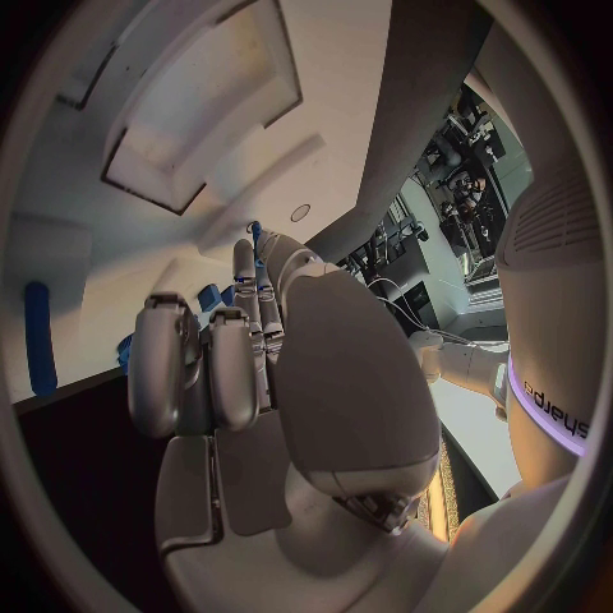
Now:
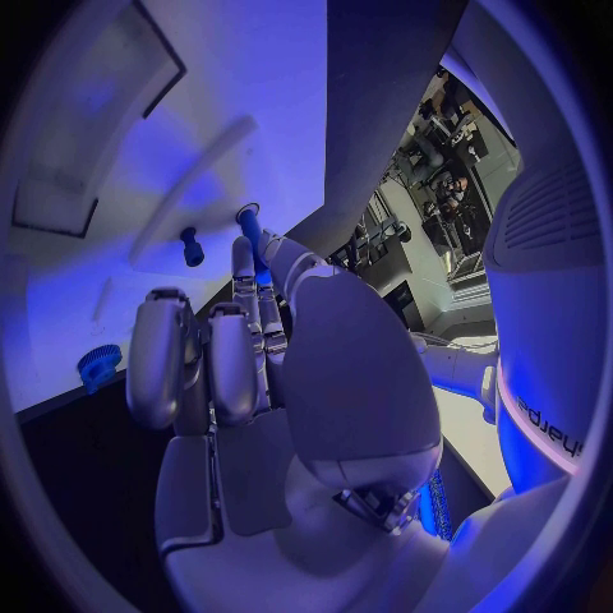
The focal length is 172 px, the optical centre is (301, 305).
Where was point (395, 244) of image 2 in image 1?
[412, 244]
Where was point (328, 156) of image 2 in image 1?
[366, 165]
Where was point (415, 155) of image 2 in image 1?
[433, 153]
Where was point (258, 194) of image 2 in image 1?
[311, 197]
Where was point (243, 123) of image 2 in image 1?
[313, 139]
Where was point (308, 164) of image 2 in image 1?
[350, 172]
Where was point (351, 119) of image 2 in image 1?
[388, 135]
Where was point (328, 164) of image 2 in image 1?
[365, 172]
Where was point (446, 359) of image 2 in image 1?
[462, 356]
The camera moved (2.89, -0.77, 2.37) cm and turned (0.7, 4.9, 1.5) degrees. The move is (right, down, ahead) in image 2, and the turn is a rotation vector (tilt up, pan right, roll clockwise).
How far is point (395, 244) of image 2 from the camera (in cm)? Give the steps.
In image 1: (412, 244)
Lens distortion: too large to triangulate
Estimated depth ≈ 138.2 cm
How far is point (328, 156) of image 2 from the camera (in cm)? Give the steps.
In image 1: (366, 165)
Lens distortion: too large to triangulate
Estimated depth ≈ 14.3 cm
